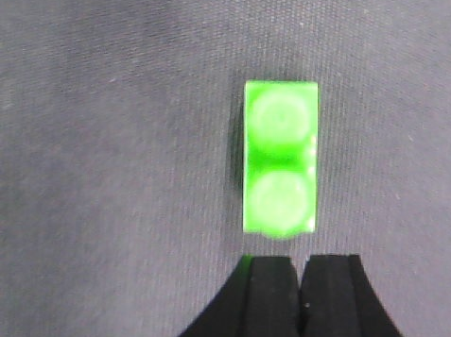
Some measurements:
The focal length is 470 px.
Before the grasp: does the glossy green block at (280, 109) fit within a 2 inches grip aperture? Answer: Yes.
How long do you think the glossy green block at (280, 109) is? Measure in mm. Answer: I'd put the glossy green block at (280, 109) at 63 millimeters.
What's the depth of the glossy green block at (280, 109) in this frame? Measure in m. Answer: Depth: 0.187 meters.
